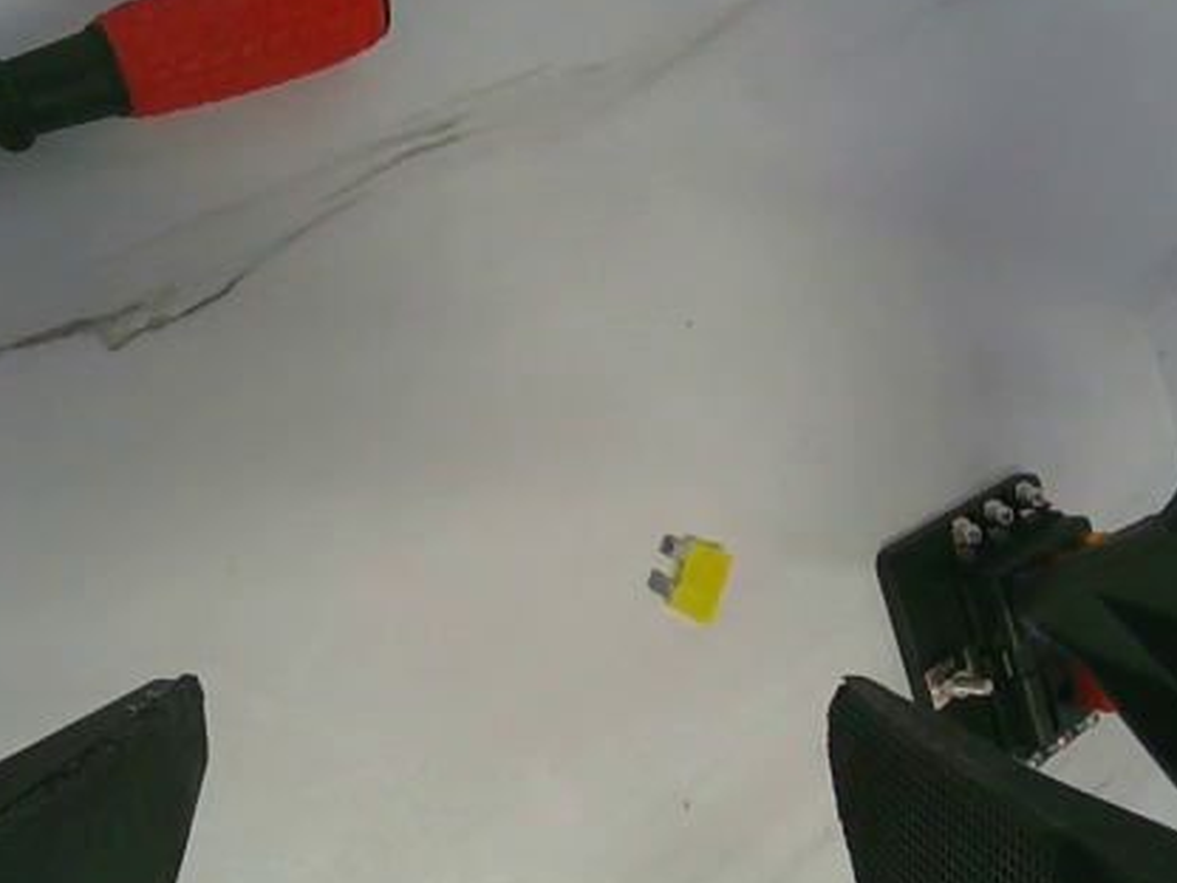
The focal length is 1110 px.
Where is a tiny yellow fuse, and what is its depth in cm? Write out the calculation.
Location: (694, 584)
Opposite edges: (678, 610), (701, 540)
Size in the image = √((701 − 678)² + (610 − 540)²) = 74 px
Real size ≈ 1.9 cm
Distance = focal length × real size / size in the image = 1110 × 1.9 / 74 = 28.5 cm
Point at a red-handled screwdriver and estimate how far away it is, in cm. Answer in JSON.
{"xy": [273, 18], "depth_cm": 20.8}
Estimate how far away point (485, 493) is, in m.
0.25
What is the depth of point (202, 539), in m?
0.22
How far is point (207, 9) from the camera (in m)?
0.20
